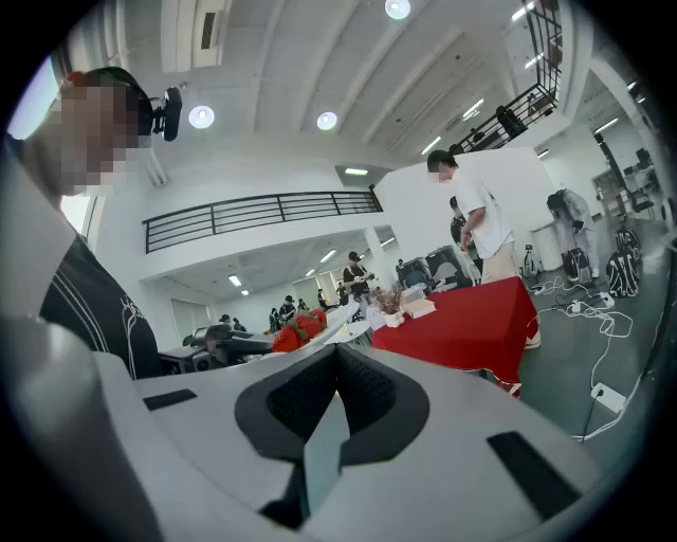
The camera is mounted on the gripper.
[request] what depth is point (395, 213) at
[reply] 14.0 feet.
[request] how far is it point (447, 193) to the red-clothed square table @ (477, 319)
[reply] 11.4 feet.
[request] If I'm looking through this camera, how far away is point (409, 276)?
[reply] 10.1 feet.
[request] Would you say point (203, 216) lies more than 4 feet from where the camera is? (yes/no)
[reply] Yes.
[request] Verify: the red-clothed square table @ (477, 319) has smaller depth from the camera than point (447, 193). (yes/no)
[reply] Yes.
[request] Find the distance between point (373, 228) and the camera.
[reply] 13.7 feet.
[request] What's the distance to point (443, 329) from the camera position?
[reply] 1.9 feet.
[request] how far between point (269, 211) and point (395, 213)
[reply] 10.8 feet.
